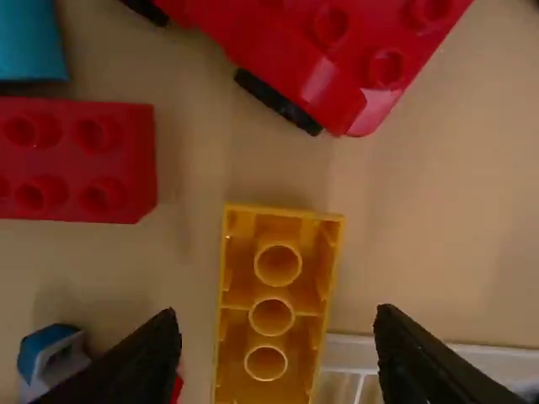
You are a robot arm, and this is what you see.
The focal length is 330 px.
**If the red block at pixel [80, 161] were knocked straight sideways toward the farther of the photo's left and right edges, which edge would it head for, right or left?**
right

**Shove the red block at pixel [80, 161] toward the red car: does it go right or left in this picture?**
right

